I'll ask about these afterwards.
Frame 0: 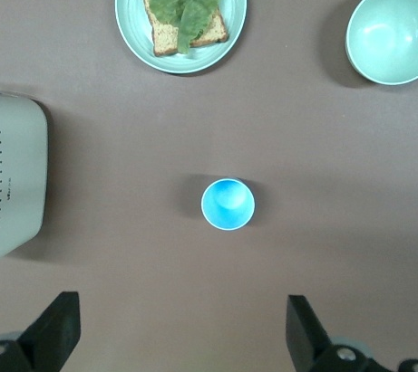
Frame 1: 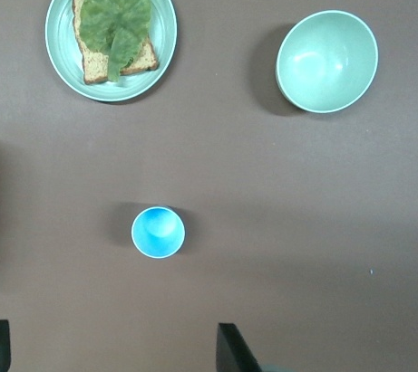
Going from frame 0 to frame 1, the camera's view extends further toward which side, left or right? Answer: right
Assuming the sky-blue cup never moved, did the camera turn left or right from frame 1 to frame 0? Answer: left
